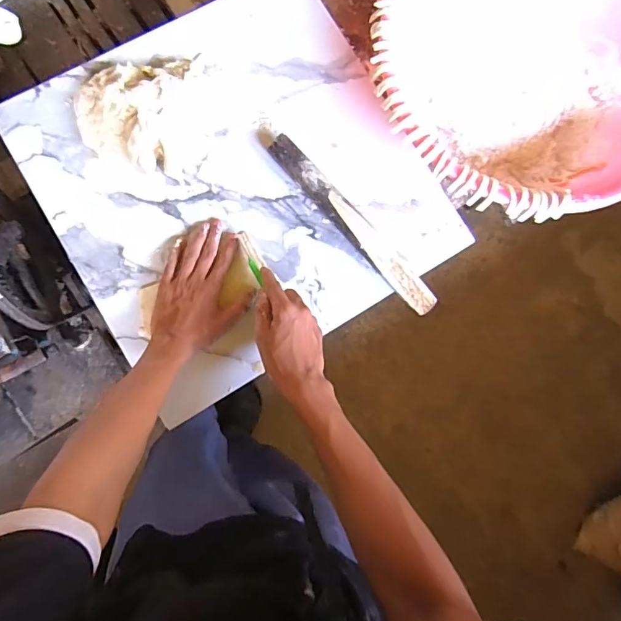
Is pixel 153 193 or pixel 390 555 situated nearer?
pixel 390 555

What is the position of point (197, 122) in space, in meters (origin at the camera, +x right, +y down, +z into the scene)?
(-0.155, -0.257, 0.589)

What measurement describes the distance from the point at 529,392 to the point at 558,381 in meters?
0.098

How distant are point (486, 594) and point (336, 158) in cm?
147.0

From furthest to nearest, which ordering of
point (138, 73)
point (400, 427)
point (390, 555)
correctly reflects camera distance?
1. point (400, 427)
2. point (138, 73)
3. point (390, 555)

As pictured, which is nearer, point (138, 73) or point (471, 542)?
point (138, 73)

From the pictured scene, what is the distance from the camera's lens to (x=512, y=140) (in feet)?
2.246

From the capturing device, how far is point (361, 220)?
61.4 centimetres

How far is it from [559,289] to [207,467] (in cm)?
140.7

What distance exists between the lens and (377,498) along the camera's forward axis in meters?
0.441

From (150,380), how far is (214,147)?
33.7 centimetres

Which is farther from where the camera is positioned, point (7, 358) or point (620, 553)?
point (620, 553)

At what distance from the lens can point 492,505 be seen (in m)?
1.522

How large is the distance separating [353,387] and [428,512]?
1.471 ft

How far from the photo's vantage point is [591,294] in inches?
62.49

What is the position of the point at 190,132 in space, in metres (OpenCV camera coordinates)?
(-0.163, -0.242, 0.587)

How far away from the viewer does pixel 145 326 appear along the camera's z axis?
584 mm

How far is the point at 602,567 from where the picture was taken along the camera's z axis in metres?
1.609

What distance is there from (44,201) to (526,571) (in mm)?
1674

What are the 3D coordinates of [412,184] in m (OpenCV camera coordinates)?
(0.145, -0.182, 0.647)

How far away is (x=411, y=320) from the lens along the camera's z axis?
4.921ft

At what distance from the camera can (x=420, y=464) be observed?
1501 millimetres

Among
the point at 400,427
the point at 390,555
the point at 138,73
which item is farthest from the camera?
the point at 400,427
